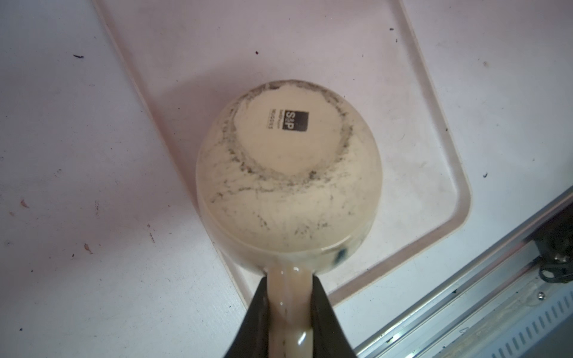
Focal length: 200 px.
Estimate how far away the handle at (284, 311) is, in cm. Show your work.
Physical size ≈ 1.5 cm
Endpoints: (269, 311), (310, 311)
Size in the image = 310 - 269 = 41 px
Distance from the camera = focal length × physical size / size in the image = 200 × 1.5 / 41 = 7.3 cm
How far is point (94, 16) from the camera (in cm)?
18.1
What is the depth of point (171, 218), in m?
0.195
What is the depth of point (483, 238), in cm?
24.2
